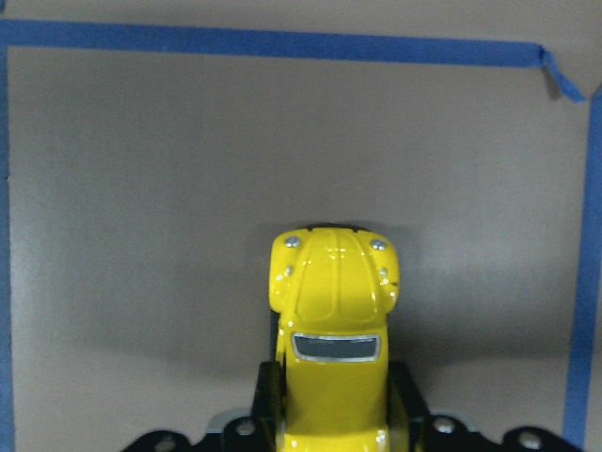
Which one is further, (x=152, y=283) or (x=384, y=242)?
(x=152, y=283)

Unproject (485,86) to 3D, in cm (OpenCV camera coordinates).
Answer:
(7.4, -5.7, 17.8)

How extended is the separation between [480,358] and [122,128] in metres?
0.18

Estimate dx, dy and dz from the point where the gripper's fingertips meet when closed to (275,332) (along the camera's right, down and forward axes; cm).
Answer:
(-2.4, -1.4, 2.0)

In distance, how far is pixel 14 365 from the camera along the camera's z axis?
0.18 m

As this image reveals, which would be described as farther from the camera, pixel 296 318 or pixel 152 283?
pixel 152 283

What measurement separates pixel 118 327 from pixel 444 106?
0.534ft

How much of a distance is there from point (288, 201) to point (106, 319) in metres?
0.09

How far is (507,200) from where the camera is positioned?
0.18m

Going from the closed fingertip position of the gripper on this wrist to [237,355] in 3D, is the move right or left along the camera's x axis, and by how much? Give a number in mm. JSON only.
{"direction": "left", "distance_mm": 40}

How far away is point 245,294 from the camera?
0.18 meters

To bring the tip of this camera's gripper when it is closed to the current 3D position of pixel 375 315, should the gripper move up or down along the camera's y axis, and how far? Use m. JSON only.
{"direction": "up", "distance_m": 0.028}

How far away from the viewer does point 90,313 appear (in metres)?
0.18

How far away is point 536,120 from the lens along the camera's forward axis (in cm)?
18.0

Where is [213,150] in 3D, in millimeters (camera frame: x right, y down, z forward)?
(-37, -31, 177)

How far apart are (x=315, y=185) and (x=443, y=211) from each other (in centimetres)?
5.5

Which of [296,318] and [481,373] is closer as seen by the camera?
[296,318]

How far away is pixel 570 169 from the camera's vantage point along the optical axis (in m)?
0.18

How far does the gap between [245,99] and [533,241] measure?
134 millimetres

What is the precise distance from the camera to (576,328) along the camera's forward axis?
0.613 feet

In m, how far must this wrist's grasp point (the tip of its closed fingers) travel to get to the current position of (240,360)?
0.05

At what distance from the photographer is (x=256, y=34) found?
0.17m

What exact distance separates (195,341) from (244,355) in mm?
21

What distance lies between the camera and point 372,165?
0.18 m

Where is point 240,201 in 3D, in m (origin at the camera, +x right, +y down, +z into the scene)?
(-0.027, -0.010, 0.179)
